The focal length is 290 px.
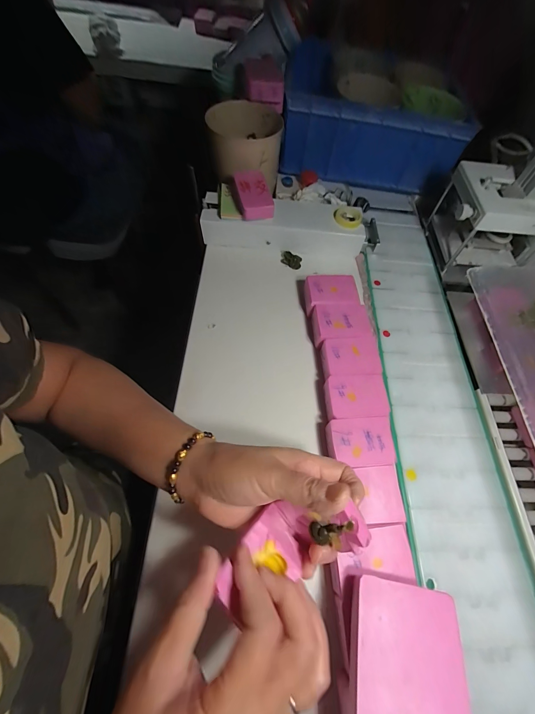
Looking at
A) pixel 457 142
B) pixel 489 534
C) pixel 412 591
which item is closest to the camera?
pixel 412 591

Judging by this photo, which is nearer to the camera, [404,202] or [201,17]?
[404,202]

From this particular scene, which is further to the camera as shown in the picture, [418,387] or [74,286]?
[74,286]

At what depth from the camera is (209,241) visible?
1.584ft

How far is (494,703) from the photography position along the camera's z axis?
219 millimetres

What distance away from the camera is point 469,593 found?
0.837 ft

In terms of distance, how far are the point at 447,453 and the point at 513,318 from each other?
17.0 centimetres

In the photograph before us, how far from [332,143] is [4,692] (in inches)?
27.46

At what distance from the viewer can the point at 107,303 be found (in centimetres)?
137.4

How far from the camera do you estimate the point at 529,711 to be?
218 millimetres

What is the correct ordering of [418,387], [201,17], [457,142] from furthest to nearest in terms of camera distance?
[201,17], [457,142], [418,387]

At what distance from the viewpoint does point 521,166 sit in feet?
1.371

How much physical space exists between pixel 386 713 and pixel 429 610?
0.070 meters

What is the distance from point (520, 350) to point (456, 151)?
42.1 cm

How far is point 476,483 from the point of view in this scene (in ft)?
0.985

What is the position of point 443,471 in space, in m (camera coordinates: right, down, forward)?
(0.203, 0.131, 0.308)

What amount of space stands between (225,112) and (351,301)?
376 mm

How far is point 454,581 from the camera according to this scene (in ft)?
0.853

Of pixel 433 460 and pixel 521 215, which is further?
pixel 521 215

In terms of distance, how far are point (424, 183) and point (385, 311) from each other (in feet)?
1.089

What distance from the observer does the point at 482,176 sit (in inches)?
16.04

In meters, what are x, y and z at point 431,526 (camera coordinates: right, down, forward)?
(0.174, 0.179, 0.283)

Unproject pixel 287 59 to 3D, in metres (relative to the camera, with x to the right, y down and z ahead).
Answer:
(0.041, -0.537, 0.532)
